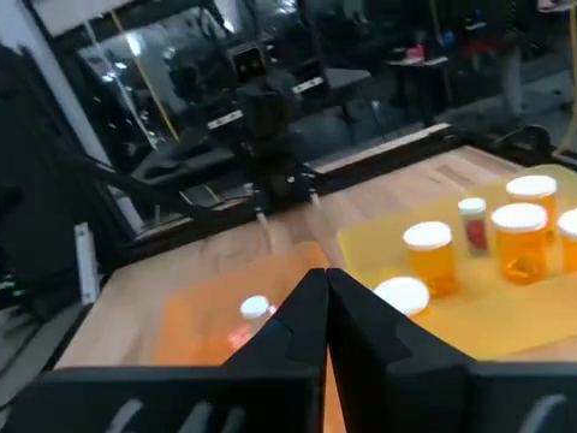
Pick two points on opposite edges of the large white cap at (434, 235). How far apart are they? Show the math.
True span ≈ 4.5 cm
Opposite edges: (403, 235), (451, 235)
Span in the image = 451 − 403 = 48 px
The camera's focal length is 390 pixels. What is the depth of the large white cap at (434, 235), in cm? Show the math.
Depth = focal length × true span ÷ span in the image = 390 × 4.5 ÷ 48 = 36.6 cm
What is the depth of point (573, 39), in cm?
229.5
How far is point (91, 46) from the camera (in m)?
3.47
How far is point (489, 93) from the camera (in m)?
3.51
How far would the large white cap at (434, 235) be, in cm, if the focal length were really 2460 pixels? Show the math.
Depth = focal length × true span ÷ span in the image = 2460 × 4.5 ÷ 48 = 230.6 cm
